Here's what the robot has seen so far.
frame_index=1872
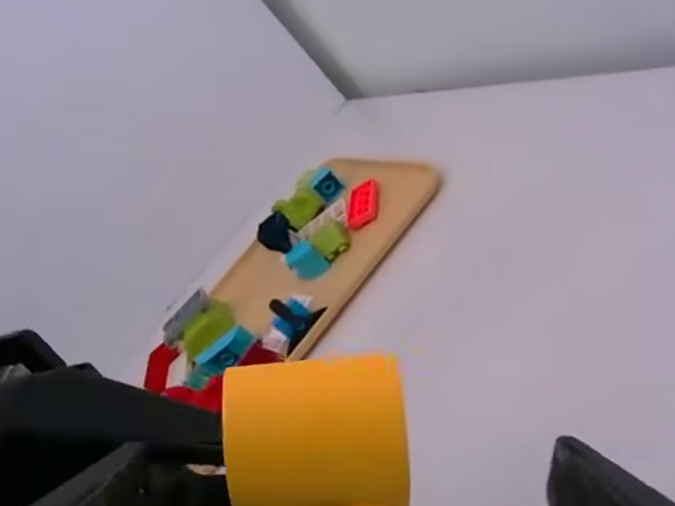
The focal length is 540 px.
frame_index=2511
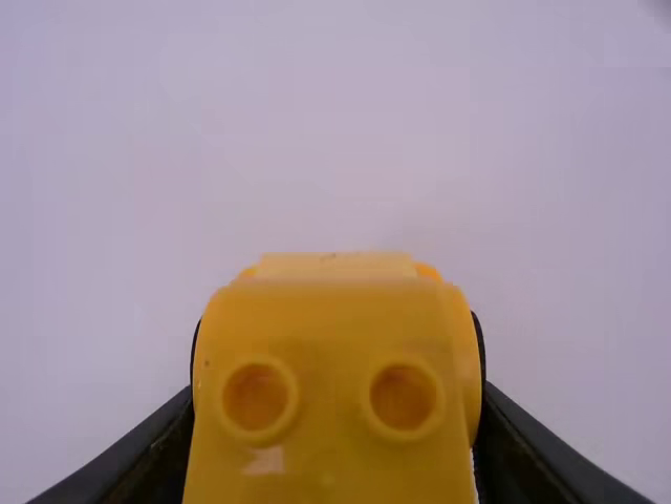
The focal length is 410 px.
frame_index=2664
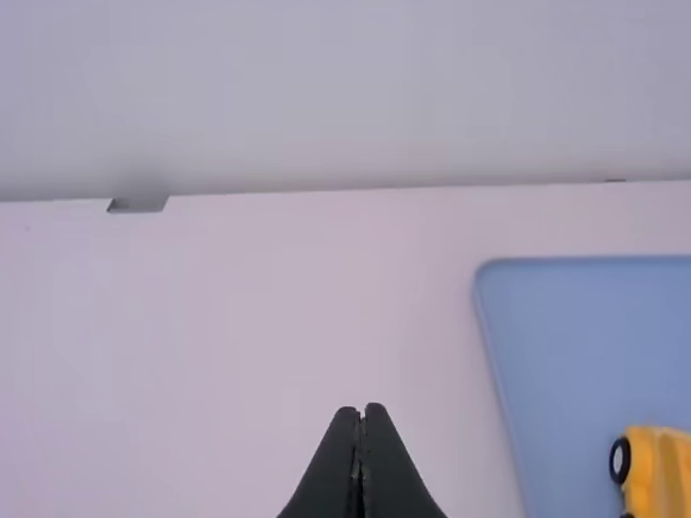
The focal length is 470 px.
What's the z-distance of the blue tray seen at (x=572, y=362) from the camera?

36.7 cm.

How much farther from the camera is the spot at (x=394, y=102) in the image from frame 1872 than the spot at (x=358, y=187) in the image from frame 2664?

16.7 cm.

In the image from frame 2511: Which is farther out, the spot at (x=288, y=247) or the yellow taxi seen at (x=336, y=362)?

The spot at (x=288, y=247).

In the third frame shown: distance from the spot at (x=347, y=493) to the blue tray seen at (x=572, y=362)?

35.9 cm.

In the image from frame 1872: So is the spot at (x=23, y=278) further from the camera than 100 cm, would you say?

No.

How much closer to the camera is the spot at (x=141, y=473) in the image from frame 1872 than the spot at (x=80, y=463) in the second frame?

5.5 cm.

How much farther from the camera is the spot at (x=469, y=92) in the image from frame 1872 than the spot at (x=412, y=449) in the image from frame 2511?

55.1 cm.

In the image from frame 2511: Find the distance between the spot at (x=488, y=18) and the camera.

23.9 cm.

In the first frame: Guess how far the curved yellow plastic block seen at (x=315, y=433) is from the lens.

9.0 cm.

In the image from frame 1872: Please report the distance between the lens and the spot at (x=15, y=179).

68.1 cm.

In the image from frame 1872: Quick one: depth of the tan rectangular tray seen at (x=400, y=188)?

56.8 cm.

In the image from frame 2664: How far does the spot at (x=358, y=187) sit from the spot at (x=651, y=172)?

36.4 cm.

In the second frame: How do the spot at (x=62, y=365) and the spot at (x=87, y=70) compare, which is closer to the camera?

The spot at (x=62, y=365).

